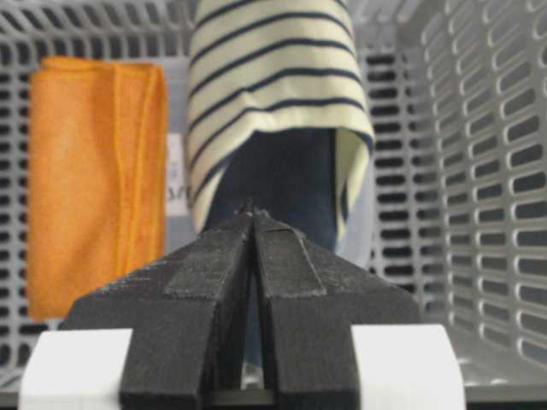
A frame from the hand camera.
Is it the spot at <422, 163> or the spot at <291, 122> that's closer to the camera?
The spot at <291, 122>

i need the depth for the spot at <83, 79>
Approx. 332 millimetres

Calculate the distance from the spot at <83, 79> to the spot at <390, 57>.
Approx. 242 millimetres

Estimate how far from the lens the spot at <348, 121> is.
Approx. 281 millimetres

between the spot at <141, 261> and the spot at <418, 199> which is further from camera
The spot at <418, 199>

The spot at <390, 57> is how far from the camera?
Approx. 439 millimetres

